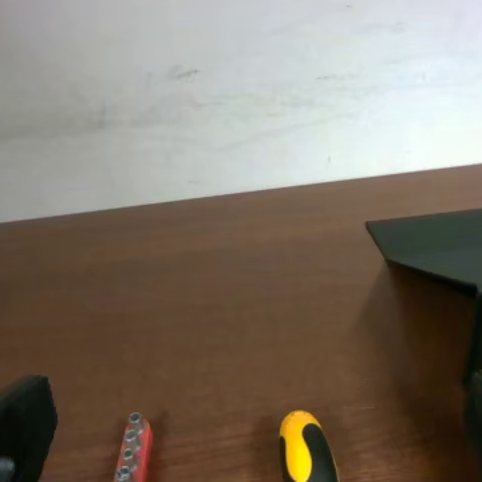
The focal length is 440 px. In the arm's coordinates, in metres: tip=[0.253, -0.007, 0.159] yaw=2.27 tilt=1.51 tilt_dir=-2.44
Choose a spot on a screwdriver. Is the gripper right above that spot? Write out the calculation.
Screwdriver: pixel (304, 447)
Going straight down, the gripper lands: below the image
Gap right in the image ≈ 0.011 m
Gap up in the image ≈ 0.086 m
Image right, in the arm's axes = (cos(yaw), sin(yaw)) = (cos(2.27), sin(2.27)) = (-0.644, 0.765)
Image up, in the arm's axes = (-sin(yaw), cos(yaw)) = (-0.765, -0.644)
Move = gap right × image right + gap up × image up = 0.011 × (-0.644, 0.765) + 0.086 × (-0.765, -0.644) = (-0.073, -0.047) m
Target = tip + move = (0.253, -0.007) + (-0.073, -0.047) = (0.180, -0.054) m
Distance to move = √((-0.073)² + (-0.047)²) = 0.087 m
Lined up (within 0.02 m)? 0.087 ≥ 0.02, so no
